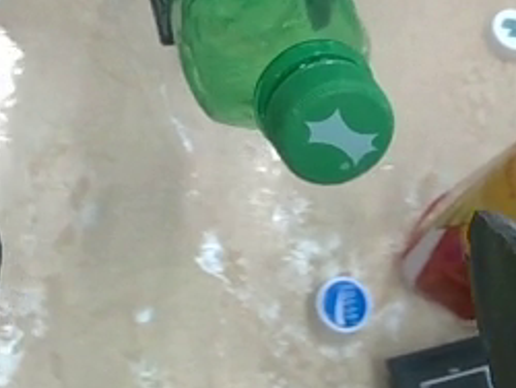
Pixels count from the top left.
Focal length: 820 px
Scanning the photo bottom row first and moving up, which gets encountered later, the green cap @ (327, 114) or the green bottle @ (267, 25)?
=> The green bottle
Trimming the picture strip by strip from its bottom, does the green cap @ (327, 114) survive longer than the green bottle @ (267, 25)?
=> No
